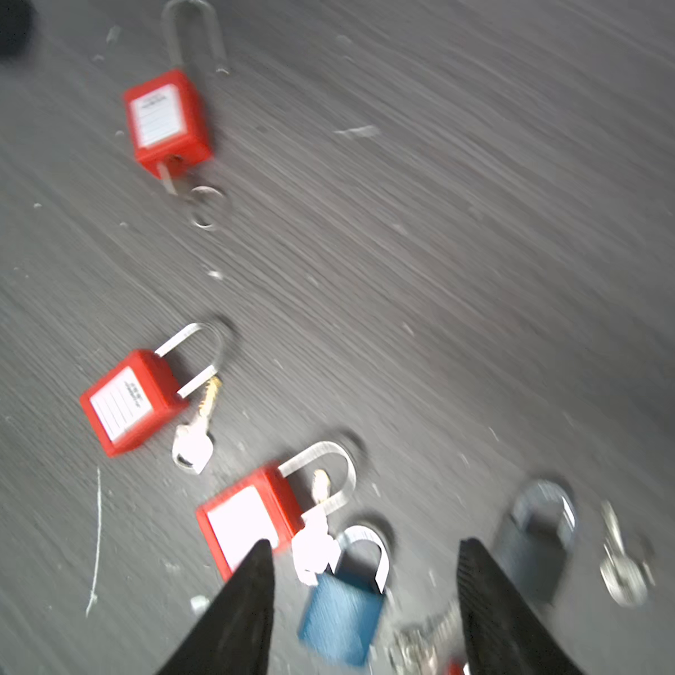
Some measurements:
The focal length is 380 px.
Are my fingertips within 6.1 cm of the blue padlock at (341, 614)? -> no
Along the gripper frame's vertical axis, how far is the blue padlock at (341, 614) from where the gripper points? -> 11.1 cm down
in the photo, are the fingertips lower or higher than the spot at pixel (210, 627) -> higher
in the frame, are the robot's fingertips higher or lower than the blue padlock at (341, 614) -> higher
